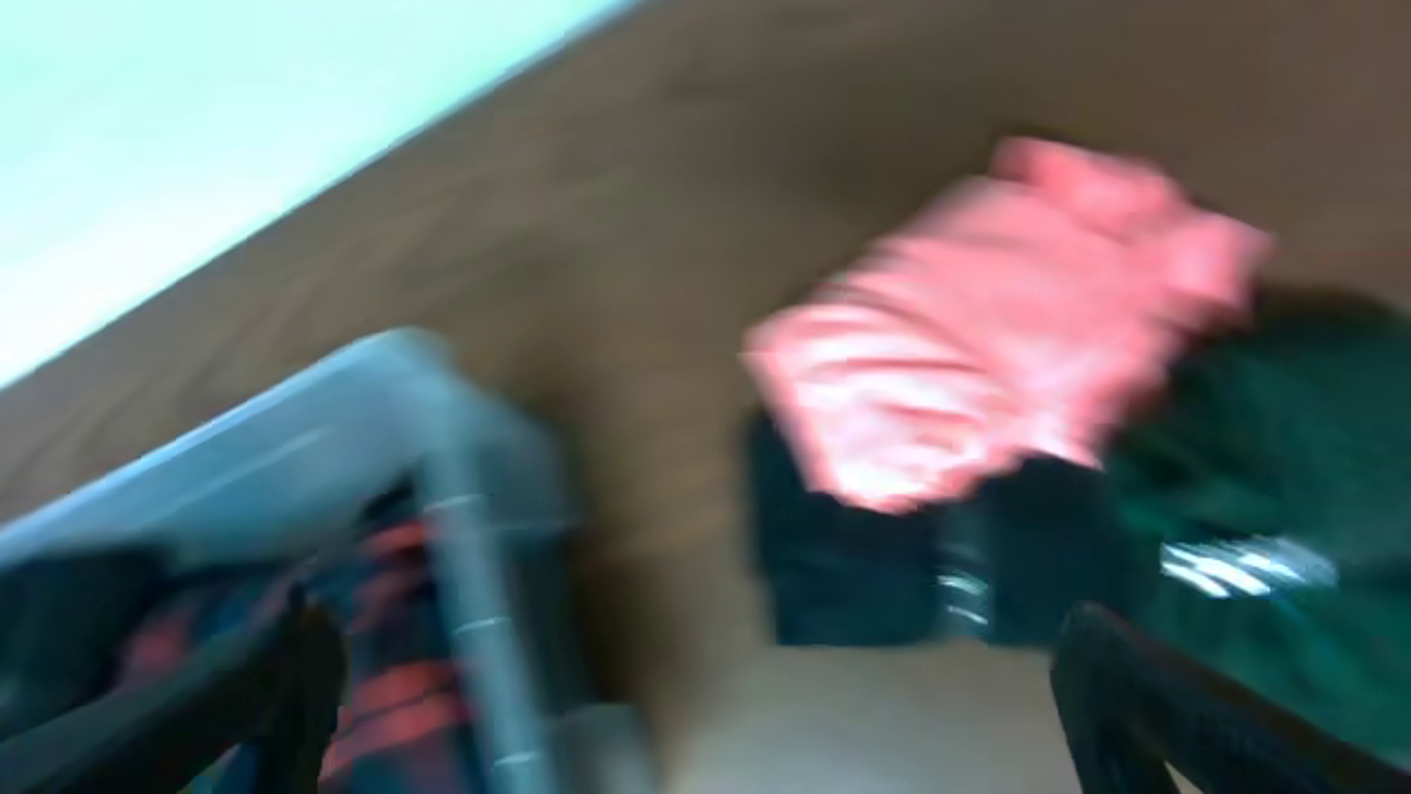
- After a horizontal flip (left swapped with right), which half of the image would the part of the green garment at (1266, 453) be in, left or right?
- Left
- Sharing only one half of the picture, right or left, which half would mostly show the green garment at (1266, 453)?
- Right
